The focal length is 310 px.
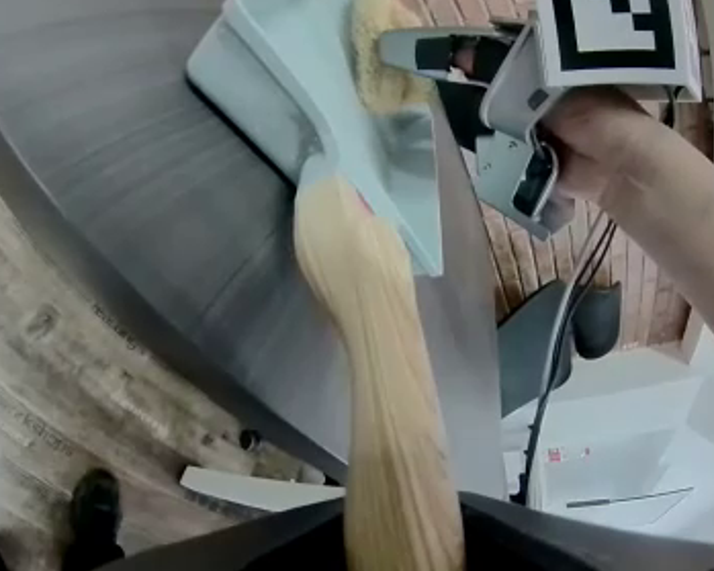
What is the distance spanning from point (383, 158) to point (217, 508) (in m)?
0.99

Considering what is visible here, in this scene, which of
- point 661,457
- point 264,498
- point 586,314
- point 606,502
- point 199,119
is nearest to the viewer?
point 199,119

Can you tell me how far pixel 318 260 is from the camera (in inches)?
3.90

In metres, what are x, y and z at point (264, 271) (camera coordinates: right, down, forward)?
(-0.033, -0.006, 0.113)

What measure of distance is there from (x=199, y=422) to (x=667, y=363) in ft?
5.41

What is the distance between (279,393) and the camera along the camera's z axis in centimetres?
10.1

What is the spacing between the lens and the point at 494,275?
92.4 cm

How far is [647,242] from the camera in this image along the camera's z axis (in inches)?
4.99

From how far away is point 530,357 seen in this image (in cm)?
84.7

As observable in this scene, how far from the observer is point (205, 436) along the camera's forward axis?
80.4 cm

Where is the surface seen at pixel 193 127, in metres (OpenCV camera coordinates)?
(-0.056, -0.055, 0.099)

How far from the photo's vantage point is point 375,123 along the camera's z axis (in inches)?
9.04

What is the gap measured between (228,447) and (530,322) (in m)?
0.98

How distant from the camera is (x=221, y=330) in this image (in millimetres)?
91

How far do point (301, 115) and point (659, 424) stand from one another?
1.64 m

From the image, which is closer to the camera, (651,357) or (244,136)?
(244,136)
